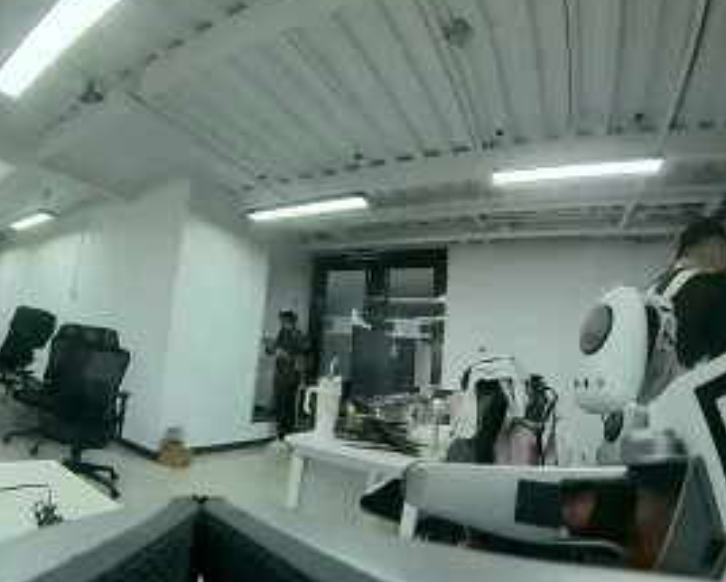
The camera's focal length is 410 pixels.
depth to pixel (521, 312):
4.8 metres
distance camera to pixel (545, 131):
3.2 metres
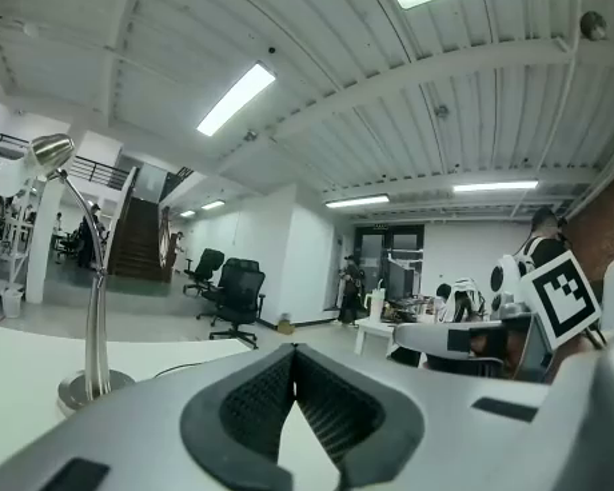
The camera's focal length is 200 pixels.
depth to pixel (426, 130):
2.0 metres
distance camera to pixel (143, 136):
2.3 metres
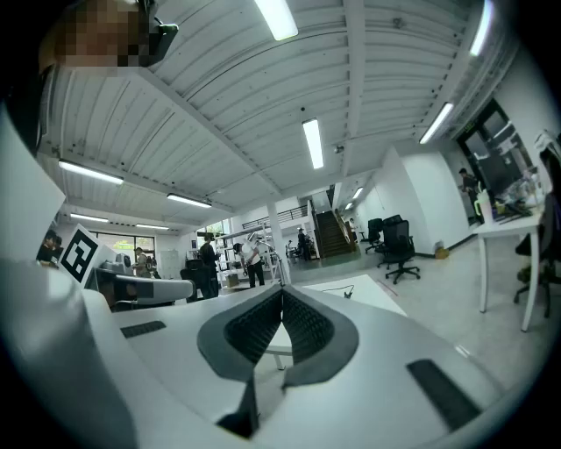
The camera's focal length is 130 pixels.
depth to pixel (260, 175):
2.8 metres
distance camera to pixel (271, 205):
4.2 metres
